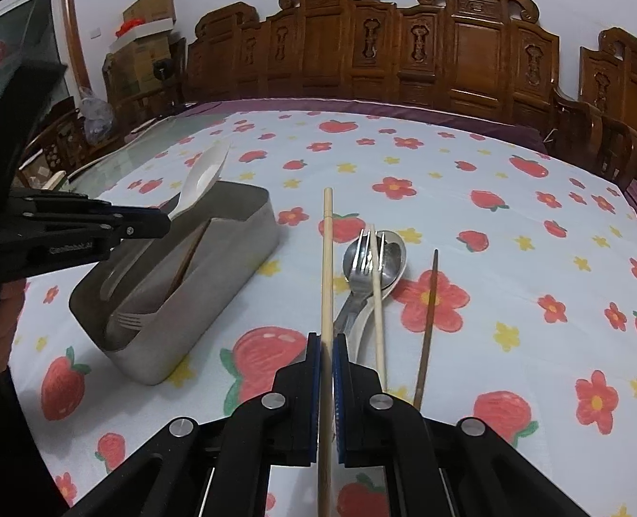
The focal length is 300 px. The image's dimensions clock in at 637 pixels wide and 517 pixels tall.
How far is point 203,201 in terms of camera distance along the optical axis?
0.328 m

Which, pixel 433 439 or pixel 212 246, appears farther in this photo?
pixel 212 246

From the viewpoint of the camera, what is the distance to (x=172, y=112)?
1.531m

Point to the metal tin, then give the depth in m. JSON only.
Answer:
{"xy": [213, 293], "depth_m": 0.228}

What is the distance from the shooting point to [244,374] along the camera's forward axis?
20.0 cm

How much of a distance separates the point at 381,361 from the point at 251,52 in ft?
5.669

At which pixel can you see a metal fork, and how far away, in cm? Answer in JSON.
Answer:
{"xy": [360, 278], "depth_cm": 23.5}

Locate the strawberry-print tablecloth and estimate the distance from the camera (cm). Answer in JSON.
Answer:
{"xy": [495, 245], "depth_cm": 27.3}

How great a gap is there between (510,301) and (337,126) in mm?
486

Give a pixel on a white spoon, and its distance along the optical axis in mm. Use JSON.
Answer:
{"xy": [200, 178], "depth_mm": 226}

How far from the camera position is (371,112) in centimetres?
101.0

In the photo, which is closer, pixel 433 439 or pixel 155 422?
pixel 433 439

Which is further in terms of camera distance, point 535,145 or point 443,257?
point 535,145

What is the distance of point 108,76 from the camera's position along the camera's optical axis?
136.7 cm

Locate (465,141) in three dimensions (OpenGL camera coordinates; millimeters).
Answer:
(282, 228, -486)

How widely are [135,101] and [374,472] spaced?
2.069 meters

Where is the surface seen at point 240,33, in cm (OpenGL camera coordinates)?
(-45.8, 130.9, -129.4)

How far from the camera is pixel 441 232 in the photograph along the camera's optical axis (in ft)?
0.965

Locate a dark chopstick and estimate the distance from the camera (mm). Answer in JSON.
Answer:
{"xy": [428, 325], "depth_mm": 214}

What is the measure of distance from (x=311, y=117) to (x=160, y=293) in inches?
21.31

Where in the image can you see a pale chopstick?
(326, 283)

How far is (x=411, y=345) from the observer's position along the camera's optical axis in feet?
0.670

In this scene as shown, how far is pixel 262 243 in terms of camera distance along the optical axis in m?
0.273
